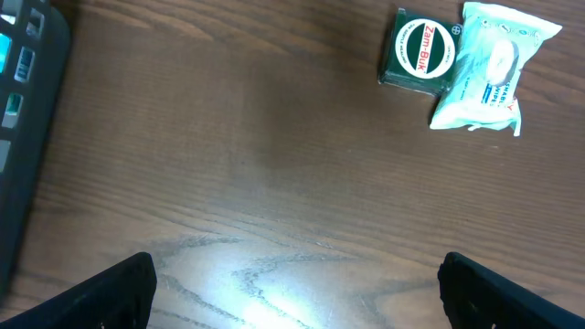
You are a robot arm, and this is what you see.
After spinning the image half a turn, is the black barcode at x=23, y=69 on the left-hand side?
no
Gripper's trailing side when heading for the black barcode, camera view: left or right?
right
